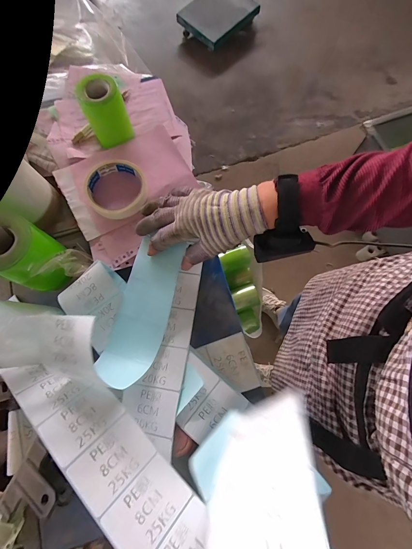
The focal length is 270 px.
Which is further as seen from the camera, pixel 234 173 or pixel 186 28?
pixel 186 28

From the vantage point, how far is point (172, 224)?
1.068ft

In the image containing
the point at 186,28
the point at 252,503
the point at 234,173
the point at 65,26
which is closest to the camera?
the point at 252,503

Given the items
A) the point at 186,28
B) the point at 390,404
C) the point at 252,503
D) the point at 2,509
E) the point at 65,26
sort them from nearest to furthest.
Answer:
the point at 252,503 → the point at 390,404 → the point at 2,509 → the point at 65,26 → the point at 186,28

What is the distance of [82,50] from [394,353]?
3.468 feet

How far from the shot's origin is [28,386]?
0.306 meters

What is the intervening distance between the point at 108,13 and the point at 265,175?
5.971 ft

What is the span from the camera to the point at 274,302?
1.226 metres

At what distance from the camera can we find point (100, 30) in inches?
33.88

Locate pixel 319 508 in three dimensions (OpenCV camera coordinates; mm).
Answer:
(62, 127, 147)

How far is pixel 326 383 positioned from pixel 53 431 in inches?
13.44

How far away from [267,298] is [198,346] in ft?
3.099

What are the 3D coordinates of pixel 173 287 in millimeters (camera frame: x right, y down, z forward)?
(-44, 18, 370)

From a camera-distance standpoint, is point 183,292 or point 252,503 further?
point 183,292

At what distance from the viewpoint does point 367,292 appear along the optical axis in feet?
1.279

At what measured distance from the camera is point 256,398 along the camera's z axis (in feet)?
1.150

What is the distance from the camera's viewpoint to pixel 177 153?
0.436m

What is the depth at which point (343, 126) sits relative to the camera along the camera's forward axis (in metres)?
1.659

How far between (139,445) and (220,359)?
13.4 centimetres

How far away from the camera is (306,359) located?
1.578 feet

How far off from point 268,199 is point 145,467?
30.3cm

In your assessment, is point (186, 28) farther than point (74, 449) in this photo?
Yes

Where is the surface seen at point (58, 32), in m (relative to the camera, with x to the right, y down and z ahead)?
(-0.430, -0.705, 0.789)
